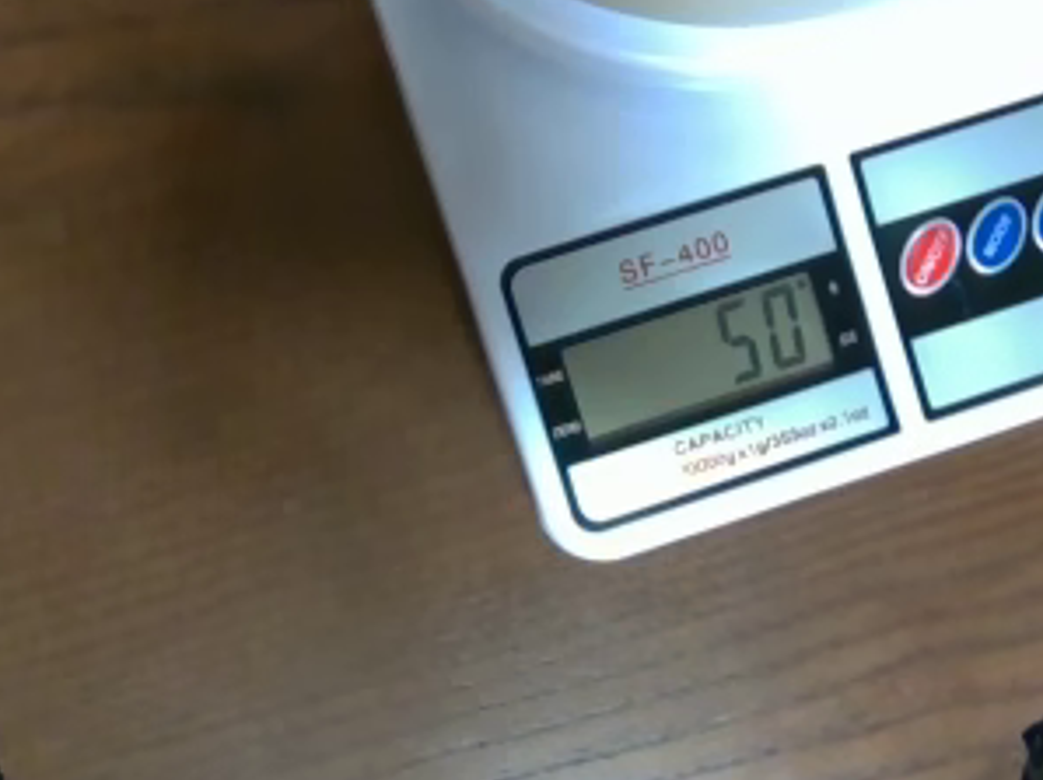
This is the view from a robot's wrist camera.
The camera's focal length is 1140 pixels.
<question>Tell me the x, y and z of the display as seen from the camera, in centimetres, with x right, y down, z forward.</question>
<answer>(4.3, -1.4, 22.3)</answer>
